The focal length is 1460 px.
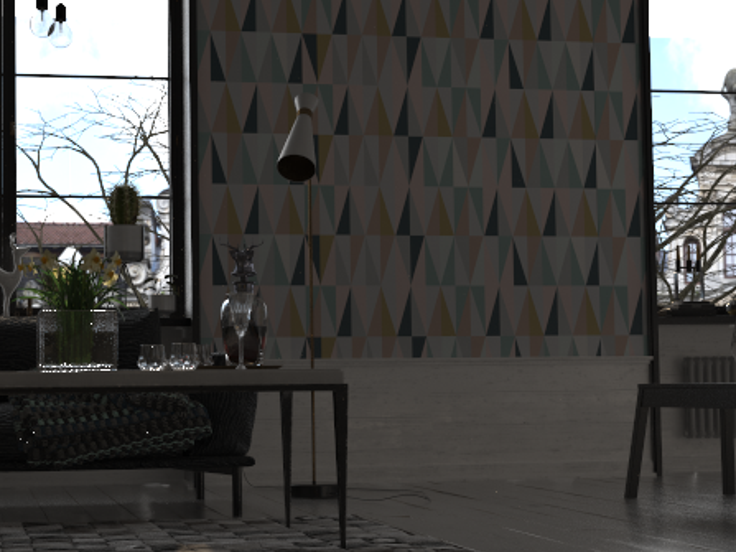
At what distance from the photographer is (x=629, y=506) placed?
5.55 meters

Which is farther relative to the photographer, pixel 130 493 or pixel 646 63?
pixel 646 63

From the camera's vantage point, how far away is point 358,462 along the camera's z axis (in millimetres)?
7002

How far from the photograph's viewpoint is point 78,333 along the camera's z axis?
4056mm

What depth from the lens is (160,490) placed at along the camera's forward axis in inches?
258

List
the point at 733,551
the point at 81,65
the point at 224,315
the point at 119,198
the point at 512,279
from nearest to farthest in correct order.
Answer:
the point at 733,551
the point at 224,315
the point at 119,198
the point at 512,279
the point at 81,65

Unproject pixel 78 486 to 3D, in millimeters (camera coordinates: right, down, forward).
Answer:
(-1375, 1002, 6811)

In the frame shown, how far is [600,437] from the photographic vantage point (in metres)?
7.34

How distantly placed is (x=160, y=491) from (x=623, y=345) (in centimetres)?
247

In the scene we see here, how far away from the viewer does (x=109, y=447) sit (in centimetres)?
495

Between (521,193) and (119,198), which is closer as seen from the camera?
(119,198)

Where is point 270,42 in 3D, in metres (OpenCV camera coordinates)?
(-0.47, -1.13, 7.05)

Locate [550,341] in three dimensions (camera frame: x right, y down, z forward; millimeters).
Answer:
(894, 327, 7317)

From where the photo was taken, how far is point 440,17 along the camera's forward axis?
7295 millimetres

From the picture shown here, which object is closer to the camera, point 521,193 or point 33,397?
point 33,397

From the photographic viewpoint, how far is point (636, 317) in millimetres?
7445

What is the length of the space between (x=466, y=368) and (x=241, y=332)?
308cm

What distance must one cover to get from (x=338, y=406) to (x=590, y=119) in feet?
12.7

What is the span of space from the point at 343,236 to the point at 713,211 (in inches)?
196

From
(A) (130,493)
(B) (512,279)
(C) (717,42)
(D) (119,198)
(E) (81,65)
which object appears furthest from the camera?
(C) (717,42)

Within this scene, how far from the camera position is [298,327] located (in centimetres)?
698

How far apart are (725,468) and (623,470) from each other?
1.31 metres

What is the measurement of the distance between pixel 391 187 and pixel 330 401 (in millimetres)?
1086
